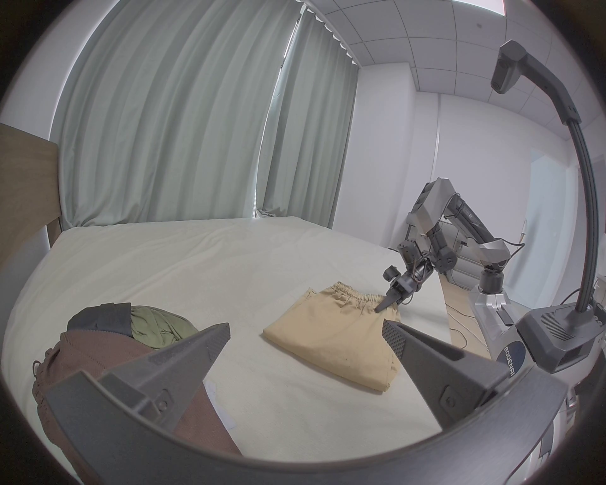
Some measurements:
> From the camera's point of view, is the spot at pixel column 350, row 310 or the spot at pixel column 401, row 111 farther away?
The spot at pixel column 401, row 111.
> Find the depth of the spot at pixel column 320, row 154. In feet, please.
~5.9 ft.
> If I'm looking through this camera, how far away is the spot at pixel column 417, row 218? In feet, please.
~1.2 ft.
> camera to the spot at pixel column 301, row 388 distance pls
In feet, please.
~0.7 ft.
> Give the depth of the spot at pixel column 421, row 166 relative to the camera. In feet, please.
~7.0 ft.
